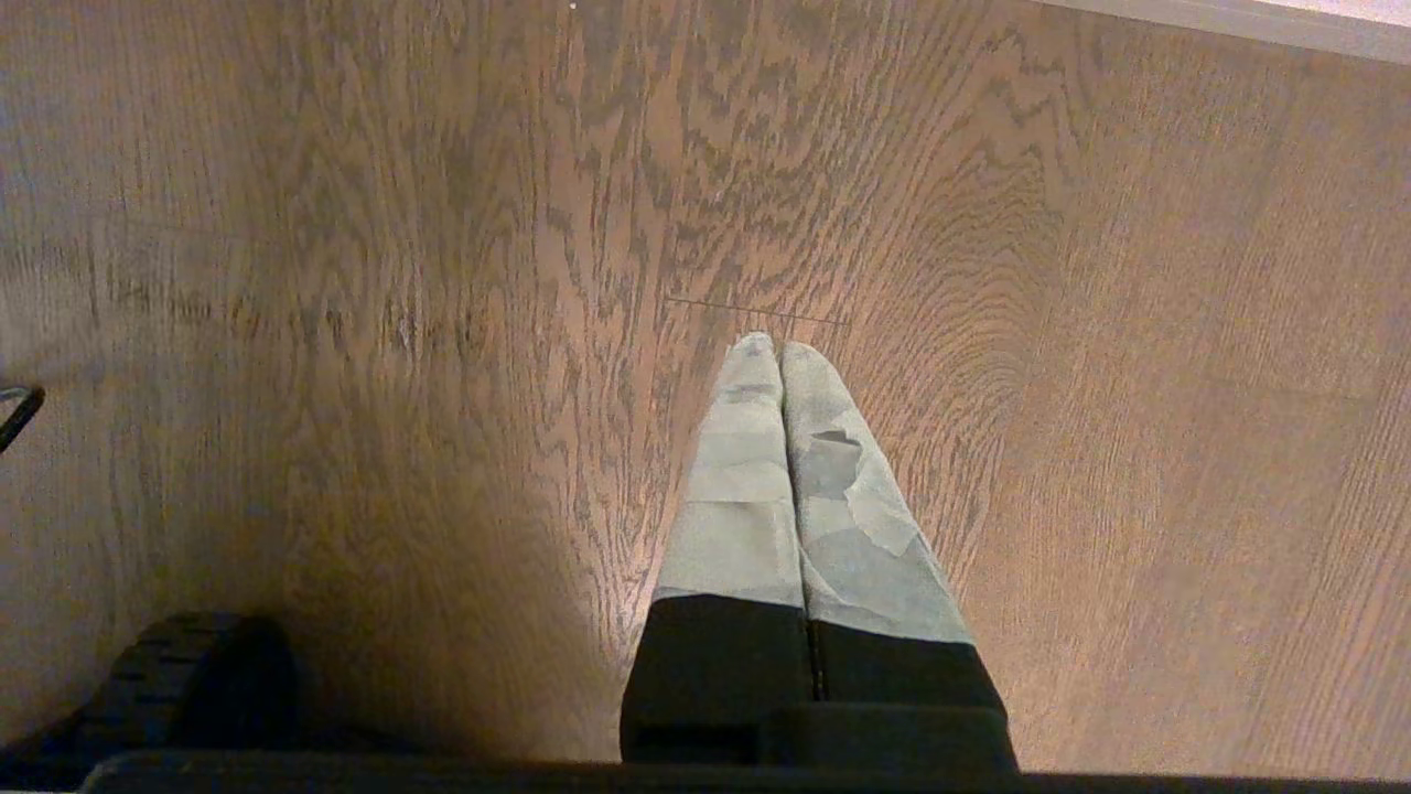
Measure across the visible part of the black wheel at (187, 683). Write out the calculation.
Real size: about 14.2 cm
Opposite edges: (100, 689), (296, 677)
Size in the image = sqrt((296 - 100)^2 + (689 - 677)^2) = 196 px
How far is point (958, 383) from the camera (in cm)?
52.0
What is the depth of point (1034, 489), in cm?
54.6
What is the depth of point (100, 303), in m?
0.49
